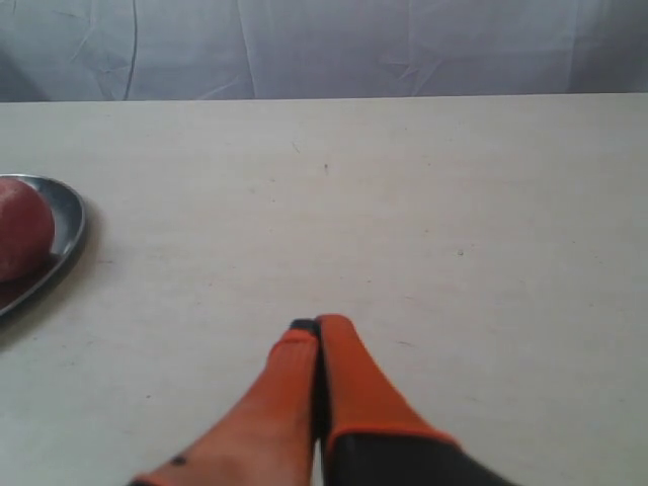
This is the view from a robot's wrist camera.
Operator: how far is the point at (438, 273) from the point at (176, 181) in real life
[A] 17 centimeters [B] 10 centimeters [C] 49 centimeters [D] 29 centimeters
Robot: [D]
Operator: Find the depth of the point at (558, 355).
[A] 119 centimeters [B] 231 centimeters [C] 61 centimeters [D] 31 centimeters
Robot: [D]
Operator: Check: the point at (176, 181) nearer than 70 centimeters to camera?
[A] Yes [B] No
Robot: [A]
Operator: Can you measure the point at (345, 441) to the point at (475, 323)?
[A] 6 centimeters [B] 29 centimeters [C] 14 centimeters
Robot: [B]
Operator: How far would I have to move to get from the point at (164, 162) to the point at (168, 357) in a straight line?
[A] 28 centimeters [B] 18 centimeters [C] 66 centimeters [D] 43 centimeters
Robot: [A]
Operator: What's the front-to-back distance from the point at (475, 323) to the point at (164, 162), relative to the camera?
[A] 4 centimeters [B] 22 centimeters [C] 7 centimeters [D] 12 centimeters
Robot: [B]
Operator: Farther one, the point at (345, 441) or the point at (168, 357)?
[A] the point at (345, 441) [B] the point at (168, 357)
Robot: [B]
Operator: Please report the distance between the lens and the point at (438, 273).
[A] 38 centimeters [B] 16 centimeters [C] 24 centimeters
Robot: [A]
